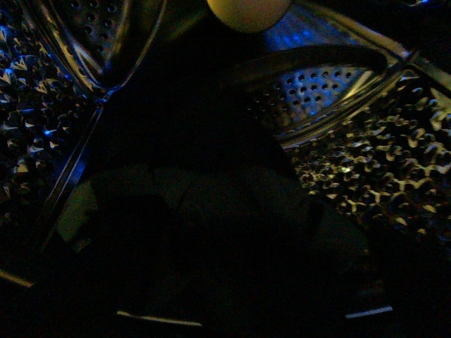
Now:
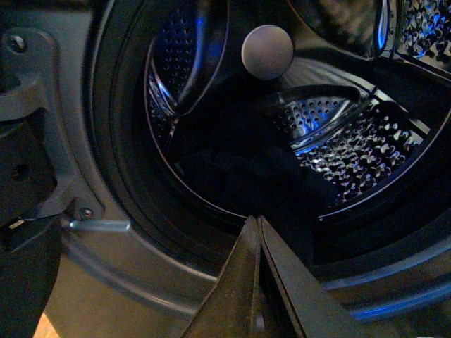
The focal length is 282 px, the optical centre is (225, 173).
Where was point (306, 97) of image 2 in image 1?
[306, 65]
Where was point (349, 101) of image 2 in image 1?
[369, 73]
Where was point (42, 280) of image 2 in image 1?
out of view
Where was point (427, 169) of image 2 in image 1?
out of view
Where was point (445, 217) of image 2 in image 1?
out of view
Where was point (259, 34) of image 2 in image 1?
out of view
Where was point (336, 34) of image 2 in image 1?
out of view
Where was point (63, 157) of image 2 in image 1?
out of view
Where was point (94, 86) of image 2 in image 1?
out of view
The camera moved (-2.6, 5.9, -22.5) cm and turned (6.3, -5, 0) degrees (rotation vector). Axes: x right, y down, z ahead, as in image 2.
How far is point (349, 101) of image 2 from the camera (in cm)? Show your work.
Same point in image 1: (369, 73)
Lens distortion: small
Without the rotation = (369, 73) rotated by (-6.3, 5, 0) degrees = (396, 103)
Parallax in x = 396 - 349 = 47 px
Pixels from centre = 396 - 225 = 171 px
Depth = (focal length * move right - pixels from centre * move ahead) / parallax = (282 * (-2.6) - 171 * (-22.5)) / 47 = (-733.2 - (-3847.5)) / 47 = 3114.3 / 47 = 66.3 cm
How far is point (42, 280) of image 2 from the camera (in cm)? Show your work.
Same point in image 1: out of view, so can't triangulate
Estimated depth: about 21.9 cm
